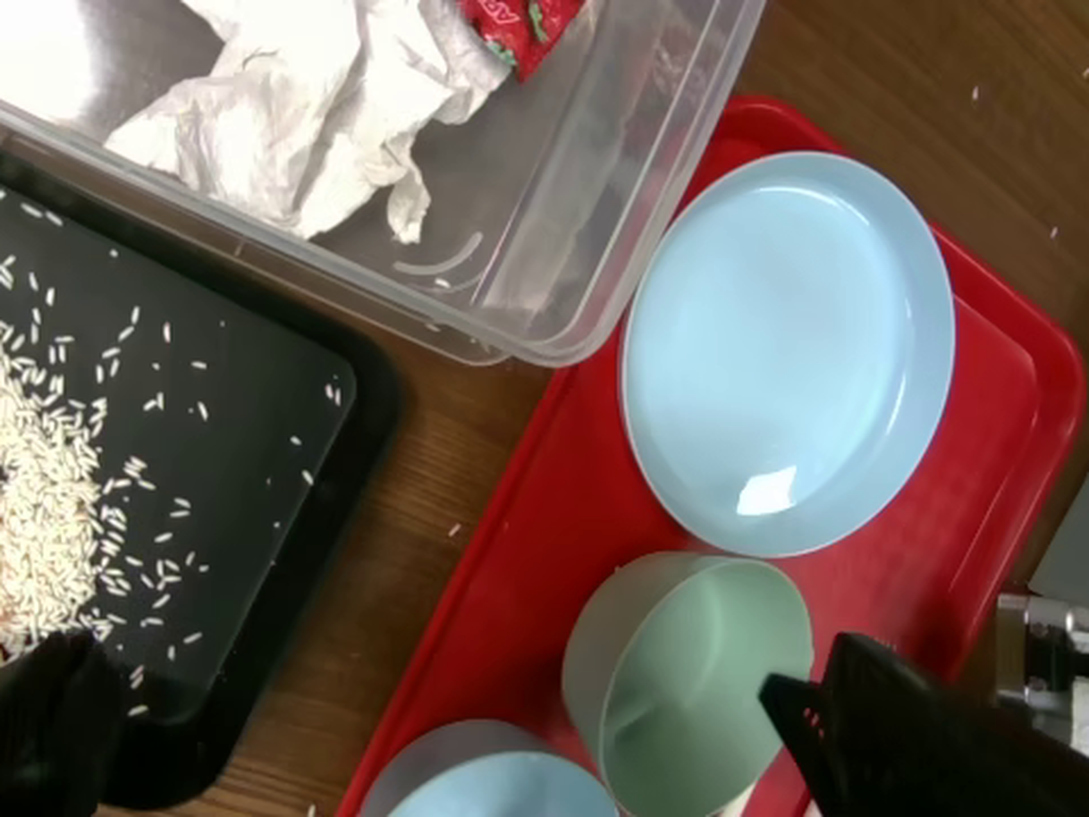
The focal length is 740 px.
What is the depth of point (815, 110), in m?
0.34
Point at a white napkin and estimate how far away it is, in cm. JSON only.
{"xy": [280, 135], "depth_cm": 24.2}
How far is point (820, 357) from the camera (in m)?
0.36
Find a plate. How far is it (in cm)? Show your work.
Pixel: (790, 332)
Edge pixels: (699, 537), (879, 176)
Apparent span = √((879 - 699)² + (537 - 176)²) = 403 px
Real span ≈ 18.6 cm
Depth = focal length · real span / apparent span = 740 · 18.6 / 403 = 34.2 cm
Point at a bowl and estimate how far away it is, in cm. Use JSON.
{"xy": [693, 625], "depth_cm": 36.0}
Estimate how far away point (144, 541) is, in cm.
27.9
